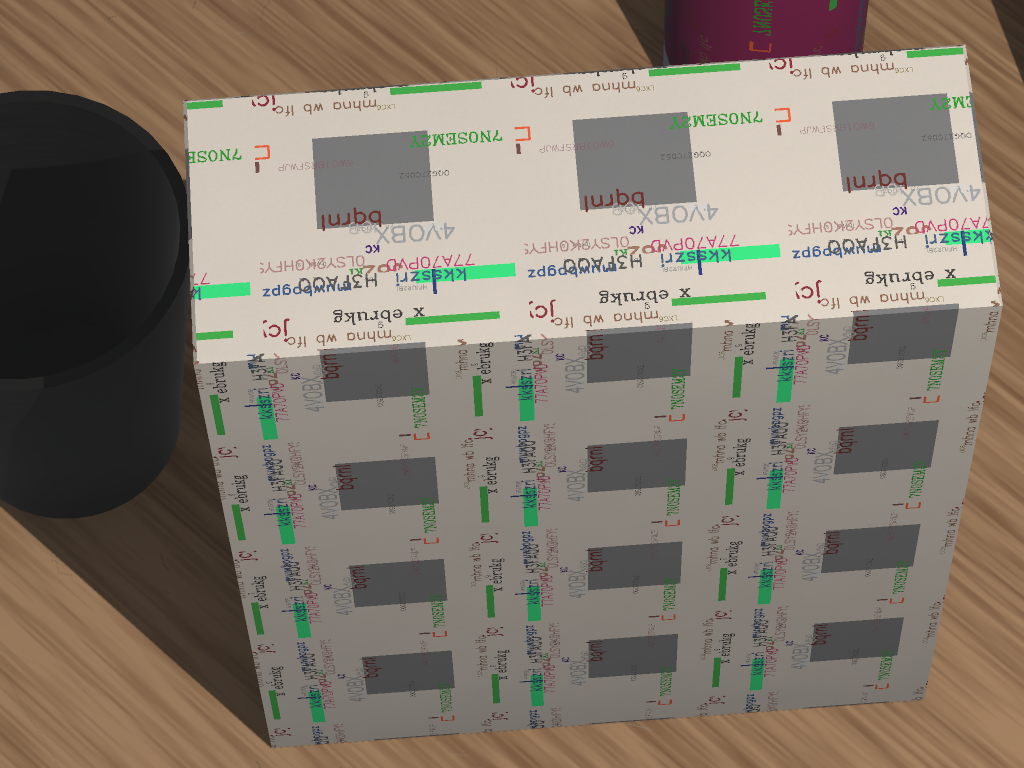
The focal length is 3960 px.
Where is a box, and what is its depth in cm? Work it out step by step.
Pixel: (592, 387)
Edges: (206, 425), (989, 369)
Size in the image = √((989 − 206)² + (425 − 369)²) = 785 px
True size ≈ 16.0 cm
Distance from the camera = focal length × true size ÷ size in the image = 3960 × 16.0 ÷ 785 = 80.7 cm
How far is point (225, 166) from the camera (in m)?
0.801
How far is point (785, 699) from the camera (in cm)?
96.6
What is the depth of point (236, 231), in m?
0.794
